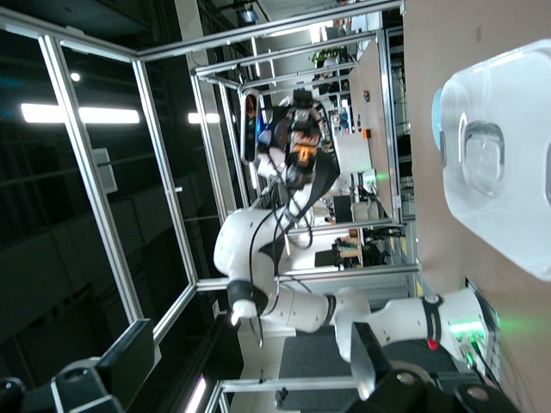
Question: Is the gap between the fingertips and the held switch @ (300, 144) smaller than 20 centimeters?
Answer: No

